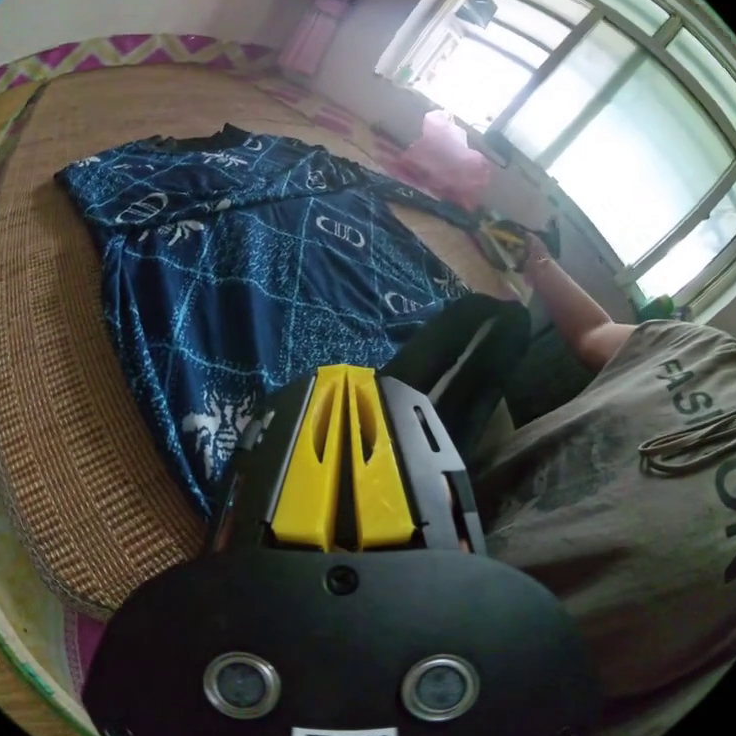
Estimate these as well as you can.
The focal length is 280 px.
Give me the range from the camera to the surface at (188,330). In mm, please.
221 mm from the camera.

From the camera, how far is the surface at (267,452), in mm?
79 mm from the camera.

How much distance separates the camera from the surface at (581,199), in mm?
Looks like 1003 mm.

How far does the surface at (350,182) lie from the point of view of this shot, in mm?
Somewhere near 494 mm.

